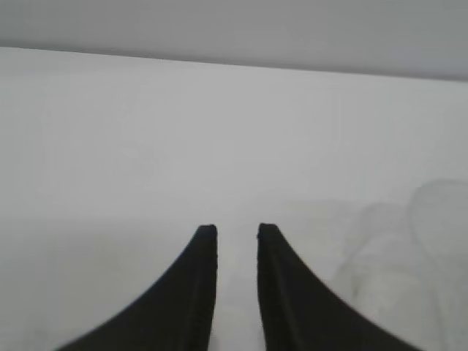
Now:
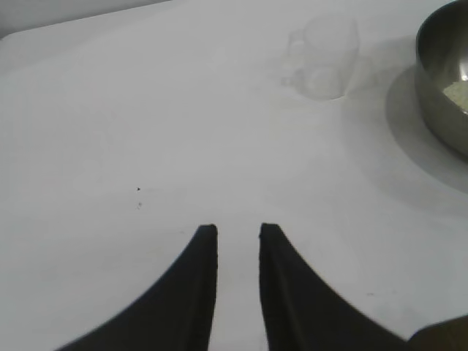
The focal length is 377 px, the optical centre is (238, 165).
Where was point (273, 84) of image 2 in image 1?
hidden
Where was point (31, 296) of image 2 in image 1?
out of view
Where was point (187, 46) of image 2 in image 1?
[134, 165]
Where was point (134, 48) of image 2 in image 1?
[29, 140]
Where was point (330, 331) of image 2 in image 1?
on the gripper
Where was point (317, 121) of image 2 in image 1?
out of view
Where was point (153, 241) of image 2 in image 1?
out of view
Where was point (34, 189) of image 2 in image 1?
out of view
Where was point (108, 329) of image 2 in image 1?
on the gripper
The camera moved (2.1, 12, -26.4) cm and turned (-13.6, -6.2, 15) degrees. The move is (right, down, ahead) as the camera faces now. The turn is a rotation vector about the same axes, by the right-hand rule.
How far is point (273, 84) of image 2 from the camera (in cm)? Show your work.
Same point in image 1: hidden, so can't triangulate
Depth by eye ≈ 48.0 cm
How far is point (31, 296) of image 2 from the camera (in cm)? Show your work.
Same point in image 1: out of view, so can't triangulate
Depth by eye ≈ 34.4 cm
